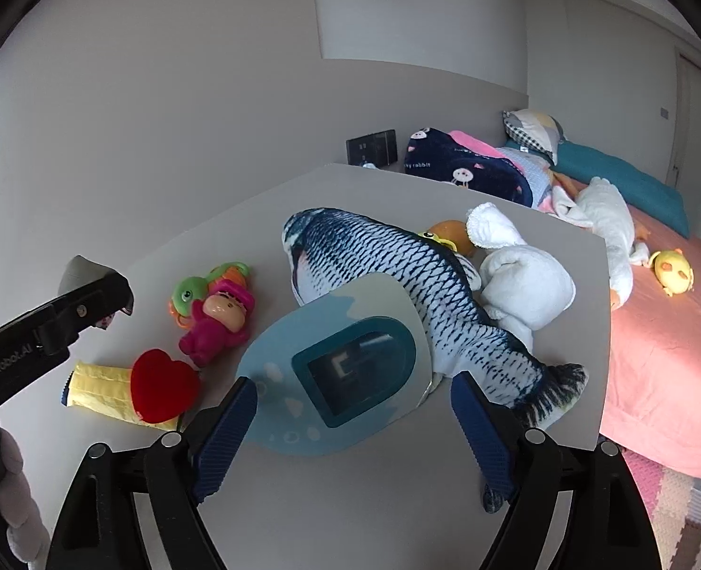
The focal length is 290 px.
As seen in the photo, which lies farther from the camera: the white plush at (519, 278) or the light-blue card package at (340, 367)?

white plush

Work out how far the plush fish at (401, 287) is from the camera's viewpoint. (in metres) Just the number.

0.134

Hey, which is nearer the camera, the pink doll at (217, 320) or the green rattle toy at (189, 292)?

pink doll

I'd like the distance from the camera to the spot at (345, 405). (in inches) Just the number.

5.1

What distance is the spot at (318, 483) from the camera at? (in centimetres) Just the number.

12.0

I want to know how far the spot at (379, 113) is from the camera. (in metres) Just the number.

0.585

